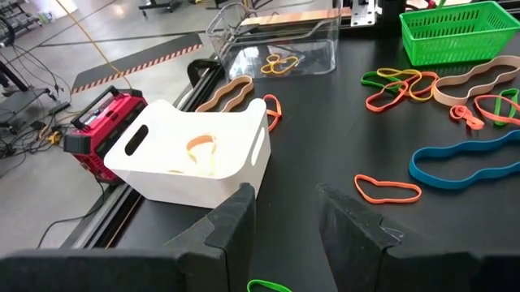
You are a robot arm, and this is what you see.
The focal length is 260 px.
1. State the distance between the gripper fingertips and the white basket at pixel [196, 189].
It's 22.1 centimeters.
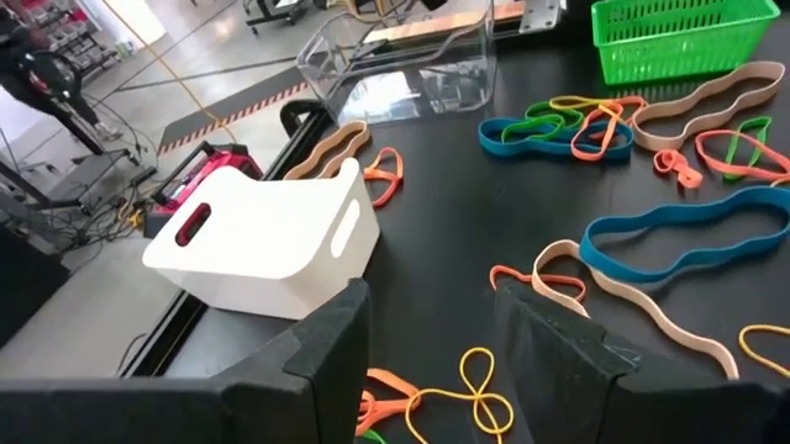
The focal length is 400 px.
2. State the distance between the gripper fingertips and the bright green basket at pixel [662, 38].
It's 43.1 centimeters.
